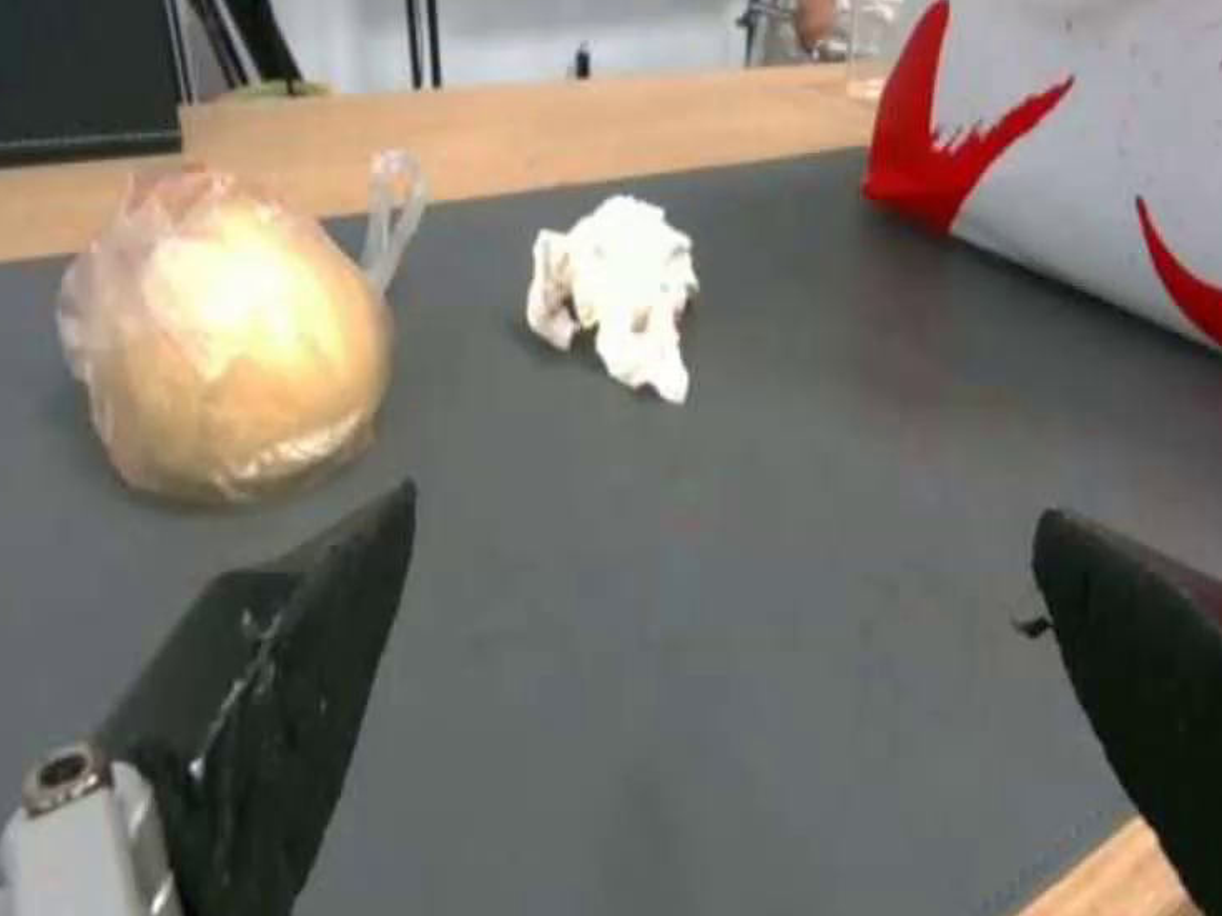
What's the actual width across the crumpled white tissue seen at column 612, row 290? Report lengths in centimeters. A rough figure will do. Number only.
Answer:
6
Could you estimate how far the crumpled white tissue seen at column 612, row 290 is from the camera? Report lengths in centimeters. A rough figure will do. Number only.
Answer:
30
